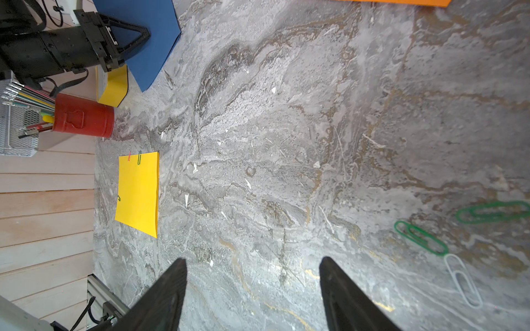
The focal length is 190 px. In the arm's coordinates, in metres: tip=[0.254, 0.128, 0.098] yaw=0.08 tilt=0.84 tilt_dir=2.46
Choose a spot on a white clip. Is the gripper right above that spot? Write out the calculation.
White clip: at (464, 272)
Going straight down, the gripper lands at: (318, 231)
Offset right in the image ≈ 0.088 m
Offset up in the image ≈ -0.008 m
Image right, in the arm's axes = (cos(yaw), sin(yaw)) = (cos(0.08), sin(0.08)) = (0.997, 0.080)
Image up, in the arm's axes = (-sin(yaw), cos(yaw)) = (-0.080, 0.997)
Move = offset right × image right + offset up × image up = 0.088 × (0.997, 0.080) + (-0.008) × (-0.080, 0.997) = (0.088, -0.001) m
New position = tip + move = (0.254, 0.128) + (0.088, -0.001) = (0.342, 0.127) m
Length of the move = √(0.088² + (-0.001)²) = 0.088 m
Lined up (within 0.02 m)? 0.088 ≥ 0.02, so no
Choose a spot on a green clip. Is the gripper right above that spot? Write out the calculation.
Green clip: at (411, 236)
Going straight down, the gripper lands at: (318, 231)
Offset right in the image ≈ 0.064 m
Offset up in the image ≈ 0.008 m (measured parallel to the ground, though from here the point appears below the landing spot)
Image right, in the arm's axes = (cos(yaw), sin(yaw)) = (cos(0.08), sin(0.08)) = (0.997, 0.080)
Image up, in the arm's axes = (-sin(yaw), cos(yaw)) = (-0.080, 0.997)
Move = offset right × image right + offset up × image up = 0.064 × (0.997, 0.080) + 0.008 × (-0.080, 0.997) = (0.063, 0.013) m
New position = tip + move = (0.254, 0.128) + (0.063, 0.013) = (0.317, 0.141) m
Length of the move = √(0.063² + 0.013²) = 0.064 m
Lined up (within 0.02 m)? 0.064 ≥ 0.02, so no
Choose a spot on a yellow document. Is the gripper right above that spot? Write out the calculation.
Yellow document: at (137, 208)
Going straight down, the gripper lands at: (318, 231)
Offset right in the image ≈ -0.393 m
Offset up in the image ≈ -0.021 m (measured parallel to the ground, though from here the point appears above the landing spot)
Image right, in the arm's axes = (cos(yaw), sin(yaw)) = (cos(0.08), sin(0.08)) = (0.997, 0.080)
Image up, in the arm's axes = (-sin(yaw), cos(yaw)) = (-0.080, 0.997)
Move = offset right × image right + offset up × image up = -0.393 × (0.997, 0.080) + (-0.021) × (-0.080, 0.997) = (-0.390, -0.052) m
New position = tip + move = (0.254, 0.128) + (-0.390, -0.052) = (-0.136, 0.076) m
Length of the move = √((-0.390)² + (-0.052)²) = 0.393 m
Lined up (within 0.02 m)? 0.393 ≥ 0.02, so no
